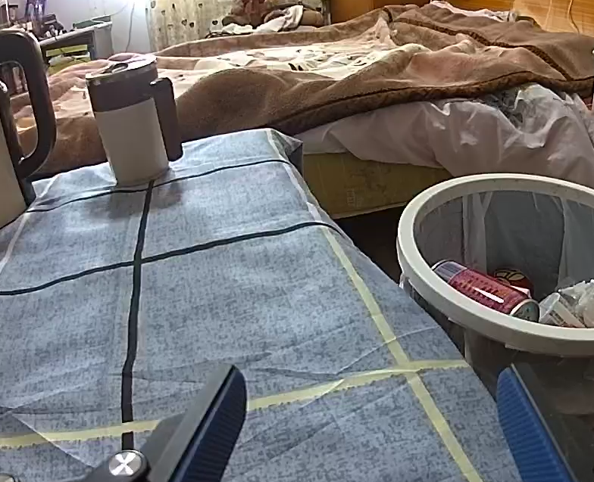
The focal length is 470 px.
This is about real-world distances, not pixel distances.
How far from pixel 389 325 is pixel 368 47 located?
162.4cm

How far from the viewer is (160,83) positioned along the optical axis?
46.0 centimetres

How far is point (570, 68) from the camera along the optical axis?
1035 millimetres

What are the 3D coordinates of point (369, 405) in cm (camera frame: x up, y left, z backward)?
(-8.3, -3.5, -22.4)

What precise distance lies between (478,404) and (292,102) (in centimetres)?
75.9

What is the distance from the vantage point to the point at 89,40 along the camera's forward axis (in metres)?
2.384

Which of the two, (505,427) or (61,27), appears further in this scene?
(61,27)

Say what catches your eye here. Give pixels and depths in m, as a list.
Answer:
- desk [88, 335]: 0.296 m

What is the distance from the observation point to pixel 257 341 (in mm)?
274

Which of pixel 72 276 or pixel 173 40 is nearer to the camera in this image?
pixel 72 276

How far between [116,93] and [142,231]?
0.174 m

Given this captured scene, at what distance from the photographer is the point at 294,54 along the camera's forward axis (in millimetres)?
1677

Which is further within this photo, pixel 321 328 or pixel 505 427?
pixel 321 328

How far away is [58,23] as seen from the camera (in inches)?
97.32

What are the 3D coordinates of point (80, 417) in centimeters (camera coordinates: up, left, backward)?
(-9.8, 12.7, -23.3)

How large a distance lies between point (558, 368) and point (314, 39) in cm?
204.3

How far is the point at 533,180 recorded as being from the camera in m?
0.421

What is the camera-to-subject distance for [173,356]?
0.892 ft
